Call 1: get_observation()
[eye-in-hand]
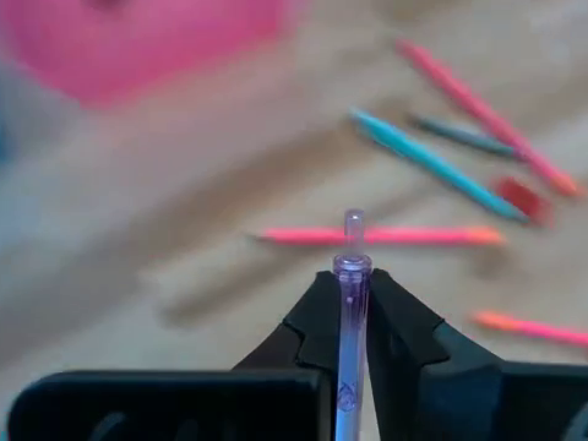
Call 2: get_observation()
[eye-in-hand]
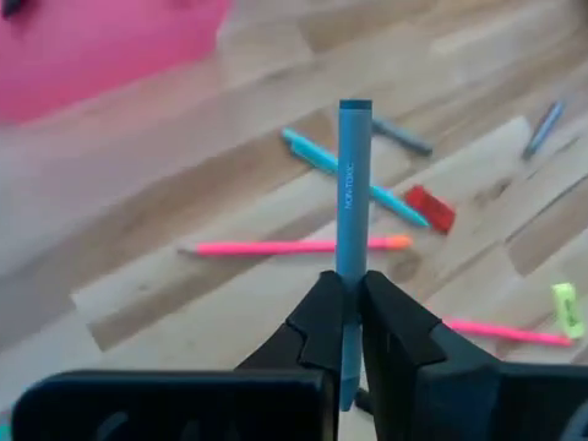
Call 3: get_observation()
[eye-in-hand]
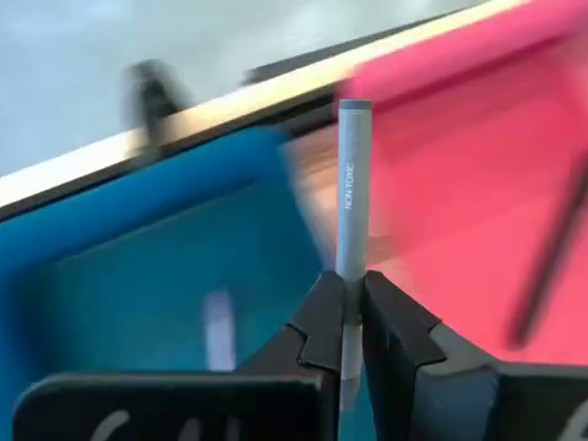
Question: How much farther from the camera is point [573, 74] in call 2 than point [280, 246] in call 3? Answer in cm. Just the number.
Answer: 16.1

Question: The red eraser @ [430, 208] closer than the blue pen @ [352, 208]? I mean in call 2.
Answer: No

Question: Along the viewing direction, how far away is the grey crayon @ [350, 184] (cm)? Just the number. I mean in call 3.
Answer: 9.1

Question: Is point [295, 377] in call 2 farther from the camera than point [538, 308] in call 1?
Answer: No

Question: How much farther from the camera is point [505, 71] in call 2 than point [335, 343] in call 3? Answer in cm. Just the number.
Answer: 32.6

